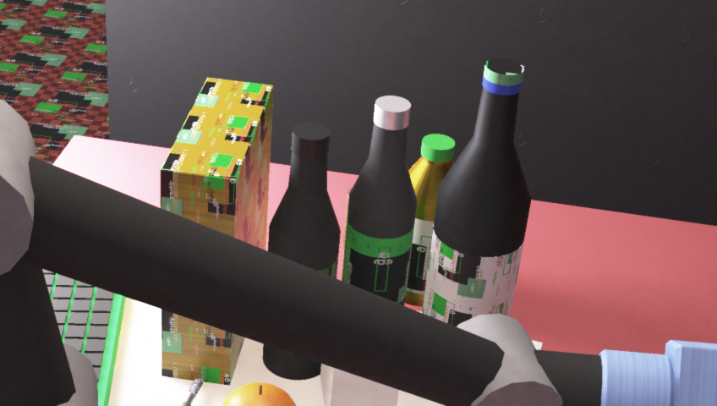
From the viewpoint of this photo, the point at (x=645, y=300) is 119.8 cm away.
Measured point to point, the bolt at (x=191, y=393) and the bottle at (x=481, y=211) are 28.8 cm apart.
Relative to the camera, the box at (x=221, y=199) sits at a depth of 94.2 cm.
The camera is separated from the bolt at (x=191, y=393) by 101.0 cm.
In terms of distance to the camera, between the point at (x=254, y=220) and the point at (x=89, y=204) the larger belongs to the point at (x=254, y=220).
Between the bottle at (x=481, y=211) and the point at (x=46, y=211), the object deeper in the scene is the bottle at (x=481, y=211).
